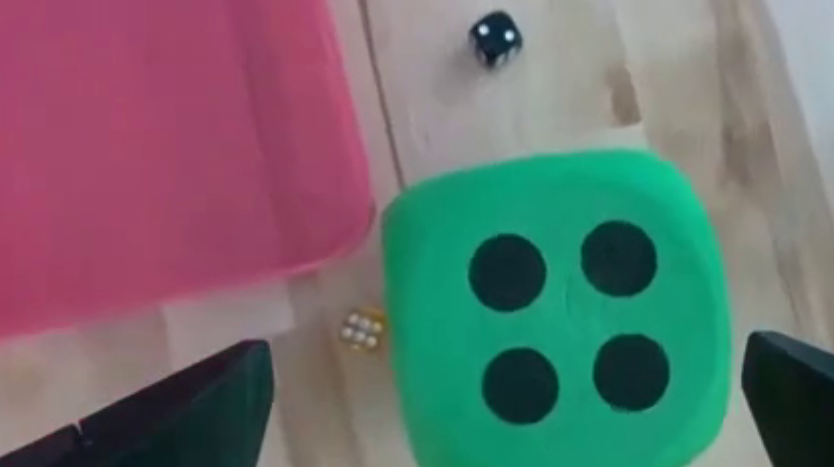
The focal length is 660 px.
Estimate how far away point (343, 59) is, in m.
0.23
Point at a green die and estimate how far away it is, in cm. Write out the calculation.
Pixel: (548, 323)
Edge pixels: (393, 345), (727, 305)
Apparent size = sqrt((727 - 393)^2 + (345 - 305)^2) = 336 px
Real size: about 7.6 cm
Depth = focal length * real size / apparent size = 660 * 7.6 / 336 = 14.9 cm
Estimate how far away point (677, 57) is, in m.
0.23
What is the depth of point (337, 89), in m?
0.23
